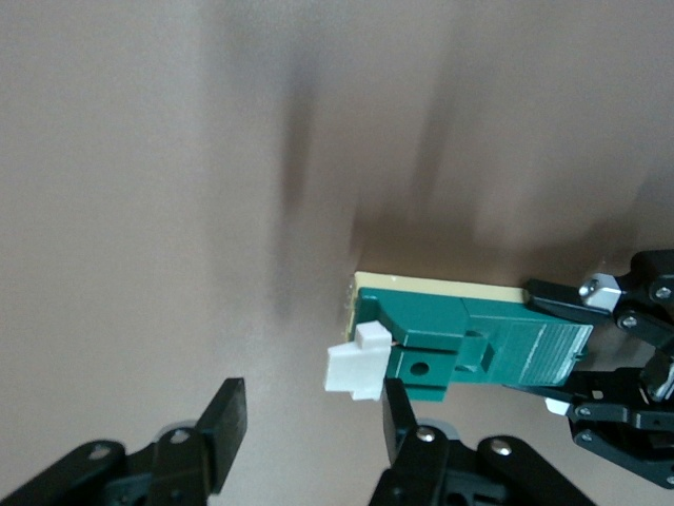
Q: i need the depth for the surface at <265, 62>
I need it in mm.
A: 171 millimeters.
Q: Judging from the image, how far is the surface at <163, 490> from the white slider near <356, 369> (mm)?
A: 106 millimeters.
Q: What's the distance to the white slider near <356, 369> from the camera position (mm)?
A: 183 millimeters.
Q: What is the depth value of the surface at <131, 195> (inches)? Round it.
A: 8 inches.
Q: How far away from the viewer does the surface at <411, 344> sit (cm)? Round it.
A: 18 centimeters.
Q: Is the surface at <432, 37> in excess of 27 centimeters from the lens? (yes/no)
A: No.
